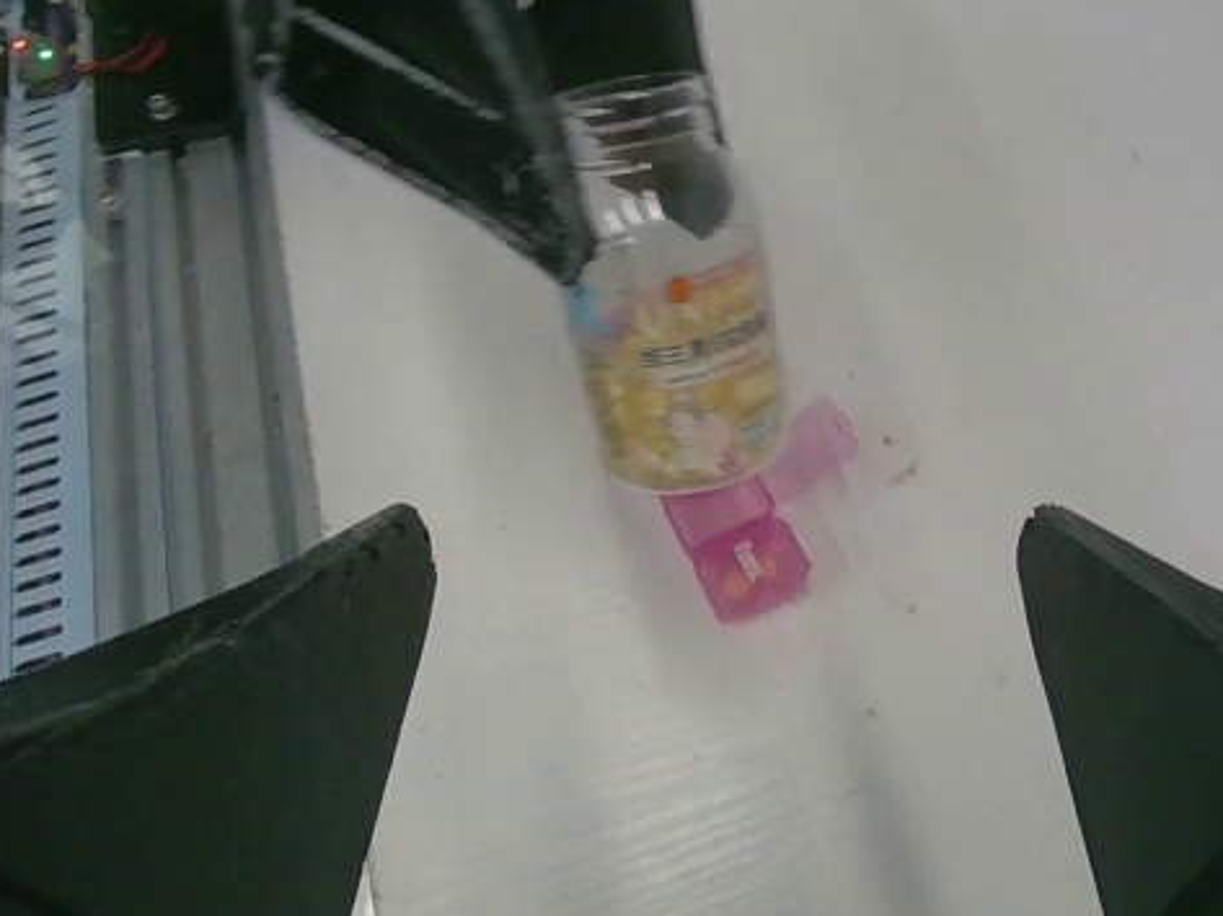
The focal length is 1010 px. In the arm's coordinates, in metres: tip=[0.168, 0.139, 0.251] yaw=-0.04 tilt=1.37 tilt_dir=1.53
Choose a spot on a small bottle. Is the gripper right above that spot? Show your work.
Small bottle: pixel (668, 304)
Where the gripper would land: (732, 776)
Gap right in the image ≈ -0.014 m
Gap up in the image ≈ 0.071 m
Image right, in the arm's axes = (cos(yaw), sin(yaw)) = (cos(-0.04), sin(-0.04)) = (0.999, -0.040)
Image up, in the arm's axes = (-sin(yaw), cos(yaw)) = (0.040, 0.999)
Move = gap right · image right + gap up · image up = -0.014 · (0.999, -0.040) + 0.071 · (0.040, 0.999) = (-0.011, 0.071) m
New position = tip + move = (0.168, 0.139) + (-0.011, 0.071) = (0.157, 0.210) m
Length of the move = √((-0.011)² + 0.071²) = 0.072 m
Lined up (within 0.02 m)? 0.072 ≥ 0.02, so no
